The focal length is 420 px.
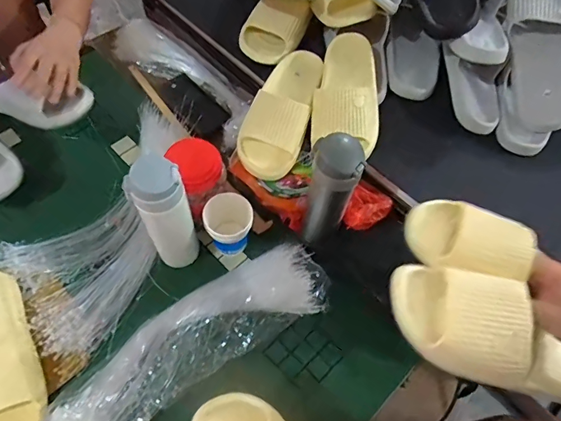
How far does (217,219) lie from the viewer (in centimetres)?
67.4

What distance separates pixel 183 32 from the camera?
0.839 metres

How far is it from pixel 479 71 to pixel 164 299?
0.683m

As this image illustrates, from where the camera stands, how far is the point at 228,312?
0.630m

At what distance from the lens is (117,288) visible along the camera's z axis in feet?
2.052

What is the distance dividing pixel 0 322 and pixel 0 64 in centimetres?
51.6

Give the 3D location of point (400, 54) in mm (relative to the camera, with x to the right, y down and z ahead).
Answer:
(217, -283, 755)

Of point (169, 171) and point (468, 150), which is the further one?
point (468, 150)

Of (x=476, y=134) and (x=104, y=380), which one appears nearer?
(x=104, y=380)

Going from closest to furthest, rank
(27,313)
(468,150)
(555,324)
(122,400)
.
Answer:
1. (555,324)
2. (122,400)
3. (27,313)
4. (468,150)

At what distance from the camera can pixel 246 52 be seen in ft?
2.487

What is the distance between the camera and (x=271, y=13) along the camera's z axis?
727mm

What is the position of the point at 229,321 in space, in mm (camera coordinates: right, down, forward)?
(-76, 167, 627)

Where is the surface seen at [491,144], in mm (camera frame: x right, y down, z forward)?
(358, -112, 707)

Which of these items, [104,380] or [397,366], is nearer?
[104,380]

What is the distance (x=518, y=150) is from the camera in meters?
0.705

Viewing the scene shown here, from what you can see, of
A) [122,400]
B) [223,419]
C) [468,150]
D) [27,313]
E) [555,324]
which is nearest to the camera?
[555,324]

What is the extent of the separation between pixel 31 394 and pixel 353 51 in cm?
69.8

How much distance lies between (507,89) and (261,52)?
17.57 inches

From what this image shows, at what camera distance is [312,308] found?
630mm

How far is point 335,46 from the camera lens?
69.6 centimetres

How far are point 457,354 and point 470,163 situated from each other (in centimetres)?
41.1

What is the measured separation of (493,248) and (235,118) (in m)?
0.506
